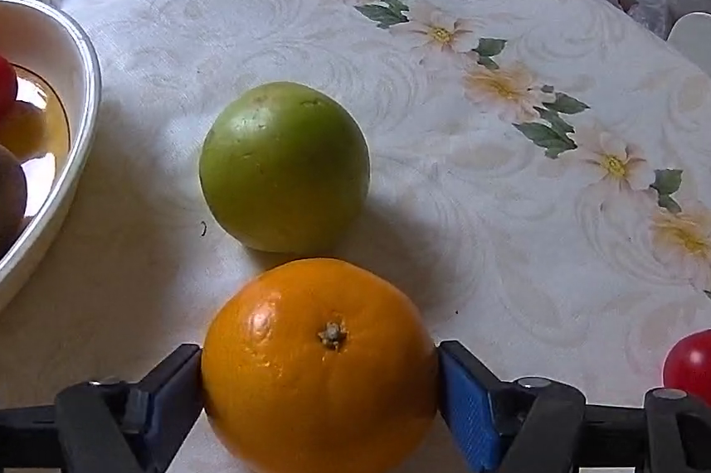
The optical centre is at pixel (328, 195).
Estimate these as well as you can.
I need the 3D location of the green apple in the camera's coordinate frame (x right, y up, z backward). What is it in cm? (-1.0, 1.5, -17.3)
